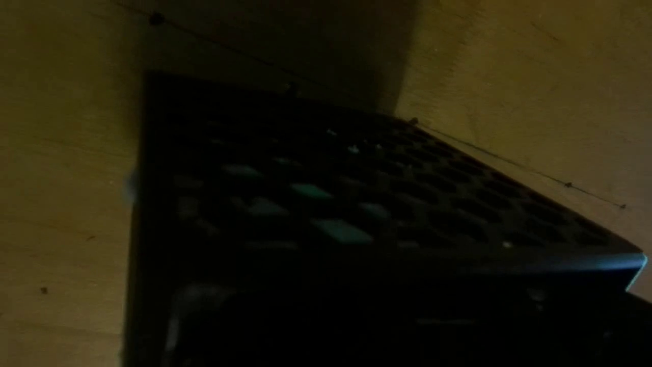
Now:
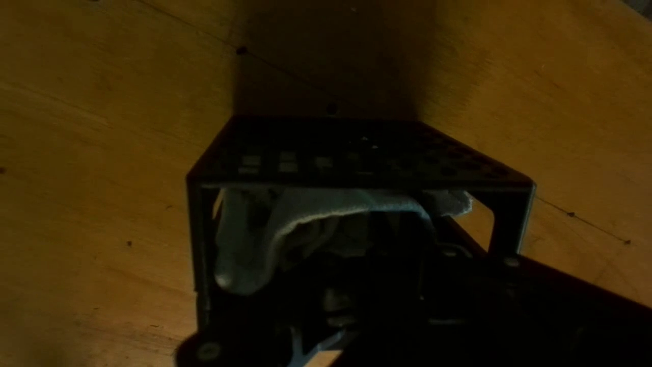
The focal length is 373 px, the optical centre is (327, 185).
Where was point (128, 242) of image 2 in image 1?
[43, 289]
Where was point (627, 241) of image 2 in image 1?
[622, 206]
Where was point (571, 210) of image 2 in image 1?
[568, 181]
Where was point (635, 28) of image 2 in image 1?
out of view
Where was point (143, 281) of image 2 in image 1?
[73, 331]
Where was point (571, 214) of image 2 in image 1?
[569, 184]
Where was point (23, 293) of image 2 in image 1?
out of view
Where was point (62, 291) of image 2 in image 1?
out of view
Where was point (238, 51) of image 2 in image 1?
[152, 20]
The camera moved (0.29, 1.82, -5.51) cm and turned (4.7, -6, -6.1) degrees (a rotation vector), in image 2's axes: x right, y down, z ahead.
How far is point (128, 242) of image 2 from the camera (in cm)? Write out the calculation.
In image 1: (43, 289)
Lens distortion: small
With the camera's turn undone = (43, 289) rotated by (-4.7, 6, 6.1) degrees = (85, 286)
Shift in y = 286 - 242 = 44 px
Pixels from centre = 286 - 185 = 101 px
Depth = (focal length * move down - pixels from centre * move ahead) / shift = (373 * 1.82 - 101 * (-5.51)) / 44 = (678.86 - (-556.51)) / 44 = 1235.37 / 44 = 28.1 cm
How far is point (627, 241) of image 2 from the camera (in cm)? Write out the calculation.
In image 1: (622, 206)
Lens distortion: small
With the camera's turn undone = (622, 206) rotated by (-4.7, 6, 6.1) degrees = (690, 277)
Shift in x = 690 - 627 = 63 px
Pixels from centre = 690 - 327 = 363 px
Depth = (focal length * move right - pixels from centre * move ahead) / shift = (373 * 0.29 - 363 * (-5.51)) / 63 = (108.17 - (-2000.13)) / 63 = 2108.3 / 63 = 33.5 cm
